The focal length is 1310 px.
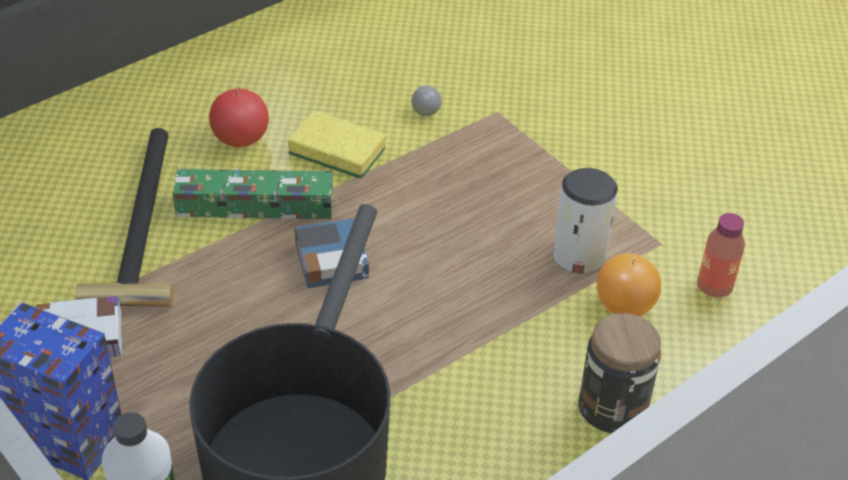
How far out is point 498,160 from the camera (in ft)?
5.741

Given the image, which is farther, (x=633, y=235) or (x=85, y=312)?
(x=633, y=235)

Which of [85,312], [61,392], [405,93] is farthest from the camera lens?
[405,93]

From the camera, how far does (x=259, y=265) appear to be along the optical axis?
5.231ft

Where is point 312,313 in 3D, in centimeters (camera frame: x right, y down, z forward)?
(-13.2, 8.7, 153.9)

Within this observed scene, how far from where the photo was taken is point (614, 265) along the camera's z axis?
151.9cm

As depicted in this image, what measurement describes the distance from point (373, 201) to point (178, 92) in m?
0.357

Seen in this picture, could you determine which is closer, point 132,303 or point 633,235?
point 132,303

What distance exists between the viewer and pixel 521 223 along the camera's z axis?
1.662m

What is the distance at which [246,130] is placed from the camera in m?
1.710

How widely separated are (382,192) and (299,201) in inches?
4.73

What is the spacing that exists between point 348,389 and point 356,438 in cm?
5.3

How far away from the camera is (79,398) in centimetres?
128.7

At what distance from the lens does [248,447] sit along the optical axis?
1.391 m

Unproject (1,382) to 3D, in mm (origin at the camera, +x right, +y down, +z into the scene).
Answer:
(-420, 142, 1298)

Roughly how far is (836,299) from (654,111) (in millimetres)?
1104

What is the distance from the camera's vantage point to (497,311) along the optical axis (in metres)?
1.550

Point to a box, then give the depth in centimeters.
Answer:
(325,251), 157.4 centimeters
